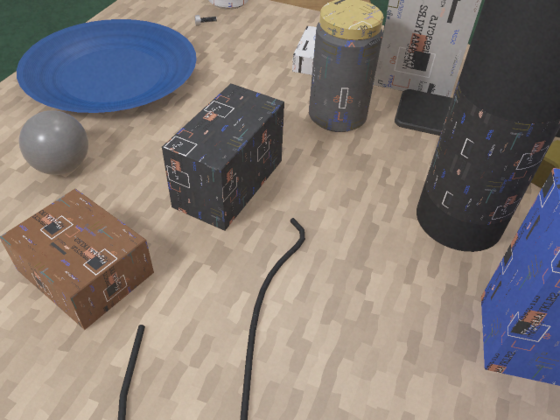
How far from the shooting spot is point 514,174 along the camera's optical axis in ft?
1.423

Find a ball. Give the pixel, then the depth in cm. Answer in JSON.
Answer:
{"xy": [53, 143], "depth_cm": 51.5}

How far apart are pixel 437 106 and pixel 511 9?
1.016ft

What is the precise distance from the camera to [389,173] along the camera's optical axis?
22.87 inches

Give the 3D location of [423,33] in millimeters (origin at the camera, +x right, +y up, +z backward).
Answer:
(174, 213, -629)

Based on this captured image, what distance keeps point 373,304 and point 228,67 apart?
40.8 cm

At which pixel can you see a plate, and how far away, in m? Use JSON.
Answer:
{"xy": [106, 66], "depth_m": 0.702}

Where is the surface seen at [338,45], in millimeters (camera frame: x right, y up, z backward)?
(60, 171, -542)

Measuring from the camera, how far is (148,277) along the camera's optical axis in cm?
47.3

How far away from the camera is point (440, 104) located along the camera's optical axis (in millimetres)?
661

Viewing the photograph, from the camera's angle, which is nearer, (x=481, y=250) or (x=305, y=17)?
(x=481, y=250)

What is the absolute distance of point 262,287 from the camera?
0.464 m

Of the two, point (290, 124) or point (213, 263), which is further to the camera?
point (290, 124)

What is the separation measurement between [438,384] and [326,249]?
0.157 meters

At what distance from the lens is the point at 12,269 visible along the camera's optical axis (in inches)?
18.66

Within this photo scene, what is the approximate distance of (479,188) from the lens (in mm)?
449

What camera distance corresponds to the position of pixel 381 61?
67.3cm

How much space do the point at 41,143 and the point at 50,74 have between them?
0.206 metres
